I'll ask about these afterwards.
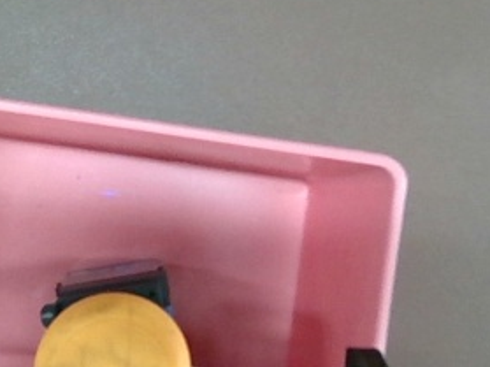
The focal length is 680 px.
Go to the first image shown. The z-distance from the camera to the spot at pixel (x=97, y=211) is 0.248 metres.
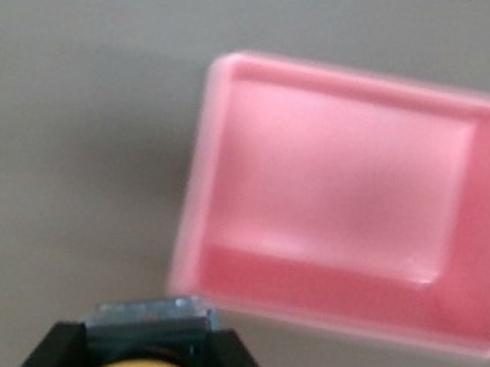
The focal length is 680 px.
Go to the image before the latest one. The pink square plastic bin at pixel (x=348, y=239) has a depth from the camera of 0.222 metres.
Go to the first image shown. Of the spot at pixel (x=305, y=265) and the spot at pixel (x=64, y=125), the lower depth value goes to the spot at pixel (x=64, y=125).
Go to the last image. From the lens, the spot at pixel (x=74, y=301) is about 0.368 metres away.
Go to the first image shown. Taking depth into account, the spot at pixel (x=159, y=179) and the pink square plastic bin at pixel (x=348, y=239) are 0.073 metres apart.
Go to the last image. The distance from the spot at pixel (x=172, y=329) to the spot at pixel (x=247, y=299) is 0.155 metres.
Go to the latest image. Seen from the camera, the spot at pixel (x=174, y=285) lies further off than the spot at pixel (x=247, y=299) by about 0.061 metres.
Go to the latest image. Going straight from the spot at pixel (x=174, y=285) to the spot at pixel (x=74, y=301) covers 0.055 metres.
